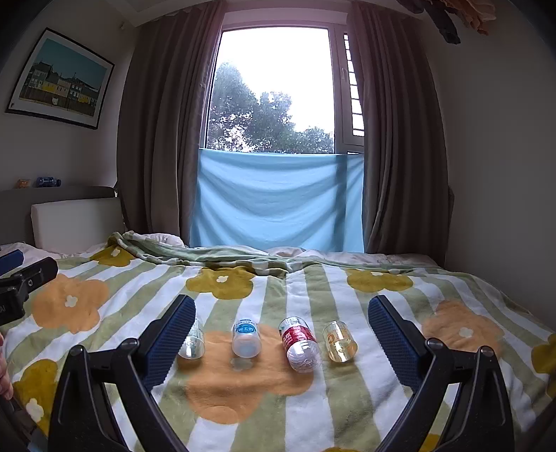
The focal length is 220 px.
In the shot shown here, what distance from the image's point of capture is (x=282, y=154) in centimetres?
129.8

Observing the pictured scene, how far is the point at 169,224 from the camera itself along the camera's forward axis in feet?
3.756

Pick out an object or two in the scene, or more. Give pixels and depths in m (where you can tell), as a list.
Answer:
- blue cloth (280, 201): 1.324 m
- green-labelled cup (192, 342): 0.355 m
- white headboard cushion (75, 222)
- amber cup (339, 341): 0.374 m
- blue-labelled cup (246, 338): 0.382 m
- red-labelled cup (299, 344): 0.357 m

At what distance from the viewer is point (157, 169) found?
1.079 m

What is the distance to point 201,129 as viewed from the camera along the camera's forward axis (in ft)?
3.922

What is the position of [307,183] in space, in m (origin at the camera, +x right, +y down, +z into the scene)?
(0.181, -0.260, 1.312)

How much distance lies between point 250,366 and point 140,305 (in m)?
0.393

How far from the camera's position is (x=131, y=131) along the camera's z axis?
1.084 meters

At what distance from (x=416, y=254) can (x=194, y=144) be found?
143.1 cm

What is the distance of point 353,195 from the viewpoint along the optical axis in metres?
1.306

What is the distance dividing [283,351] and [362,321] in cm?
23.3

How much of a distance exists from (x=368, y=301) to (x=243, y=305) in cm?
37.1

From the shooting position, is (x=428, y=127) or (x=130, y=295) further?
(x=428, y=127)

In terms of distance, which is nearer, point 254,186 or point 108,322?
point 108,322

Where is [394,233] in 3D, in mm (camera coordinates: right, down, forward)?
(681, 38, 1148)

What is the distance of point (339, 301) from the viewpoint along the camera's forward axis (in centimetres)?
59.0

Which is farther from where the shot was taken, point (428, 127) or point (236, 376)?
point (428, 127)

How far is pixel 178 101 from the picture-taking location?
3.403 feet
